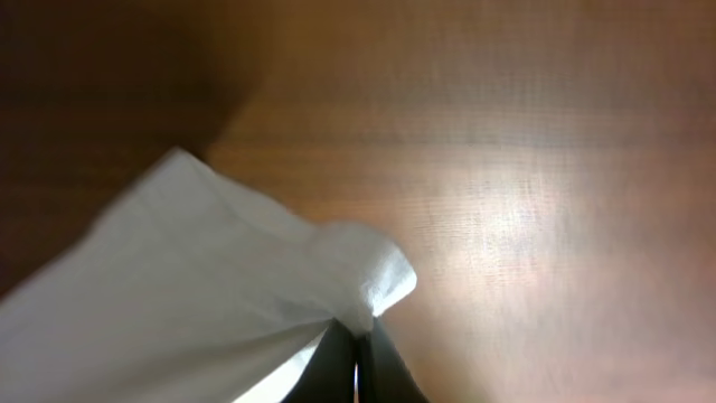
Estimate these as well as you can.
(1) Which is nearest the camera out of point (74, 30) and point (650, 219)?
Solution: point (74, 30)
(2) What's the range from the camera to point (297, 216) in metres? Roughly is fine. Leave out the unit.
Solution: 0.19
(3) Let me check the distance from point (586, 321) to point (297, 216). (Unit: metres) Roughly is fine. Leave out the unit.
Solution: 0.23
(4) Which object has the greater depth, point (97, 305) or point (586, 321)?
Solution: point (586, 321)
